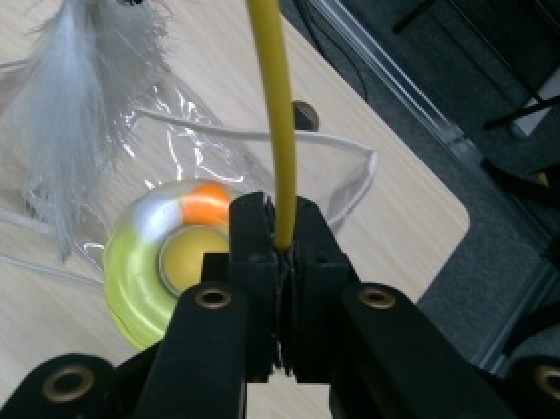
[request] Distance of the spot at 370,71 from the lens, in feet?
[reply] 4.4 ft
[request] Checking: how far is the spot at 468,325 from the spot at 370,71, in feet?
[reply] 2.6 ft
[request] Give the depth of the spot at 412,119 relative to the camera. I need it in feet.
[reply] 4.5 ft
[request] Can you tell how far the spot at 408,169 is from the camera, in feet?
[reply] 1.9 ft
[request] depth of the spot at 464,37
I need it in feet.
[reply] 4.8 ft
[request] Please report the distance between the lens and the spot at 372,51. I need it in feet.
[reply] 4.4 ft
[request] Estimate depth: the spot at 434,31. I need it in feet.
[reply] 4.7 ft
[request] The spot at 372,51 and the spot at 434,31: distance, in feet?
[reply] 0.8 ft
